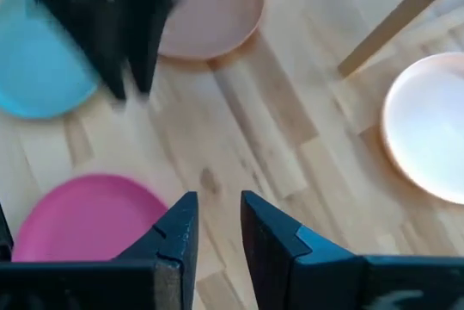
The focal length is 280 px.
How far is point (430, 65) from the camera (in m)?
0.354
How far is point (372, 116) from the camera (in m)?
0.355
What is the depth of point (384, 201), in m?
0.337
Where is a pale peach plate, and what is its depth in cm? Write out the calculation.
Location: (423, 113)
Edge pixels: (422, 58), (422, 189)
Size in pixels = 189 - 58 = 131 px
Physical size ≈ 16.6 cm
Depth = focal length · physical size / size in pixels = 280 · 16.6 / 131 = 35.5 cm
